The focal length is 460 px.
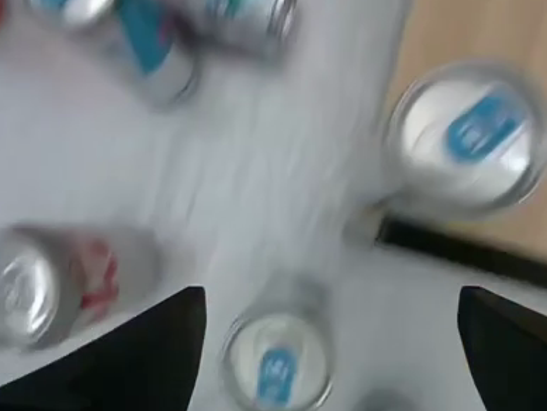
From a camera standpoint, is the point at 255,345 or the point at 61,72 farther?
the point at 61,72

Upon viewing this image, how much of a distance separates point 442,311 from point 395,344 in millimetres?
41

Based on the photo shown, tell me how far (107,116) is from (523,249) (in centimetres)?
30.3

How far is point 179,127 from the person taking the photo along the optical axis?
0.341m

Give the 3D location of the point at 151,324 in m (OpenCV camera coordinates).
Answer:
(-0.022, 0.021, 0.082)

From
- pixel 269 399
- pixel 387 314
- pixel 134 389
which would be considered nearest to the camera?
pixel 134 389

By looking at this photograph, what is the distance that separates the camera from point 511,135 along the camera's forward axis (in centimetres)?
14.8

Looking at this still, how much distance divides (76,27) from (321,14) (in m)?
0.186

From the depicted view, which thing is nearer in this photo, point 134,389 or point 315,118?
point 134,389

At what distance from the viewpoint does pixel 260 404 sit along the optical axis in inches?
7.81

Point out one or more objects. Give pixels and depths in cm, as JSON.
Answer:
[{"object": "smaller can", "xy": [277, 366], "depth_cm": 19.8}, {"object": "tall blue-and-silver can", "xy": [468, 134], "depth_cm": 14.9}]

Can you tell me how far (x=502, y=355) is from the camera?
8.4cm

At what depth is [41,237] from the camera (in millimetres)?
220

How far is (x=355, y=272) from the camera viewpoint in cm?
33.1

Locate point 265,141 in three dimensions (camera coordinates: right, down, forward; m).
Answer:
(-0.006, -0.047, 0.337)

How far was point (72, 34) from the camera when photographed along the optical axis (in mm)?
214

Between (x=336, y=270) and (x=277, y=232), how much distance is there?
52mm

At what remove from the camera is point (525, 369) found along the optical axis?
3.04 inches
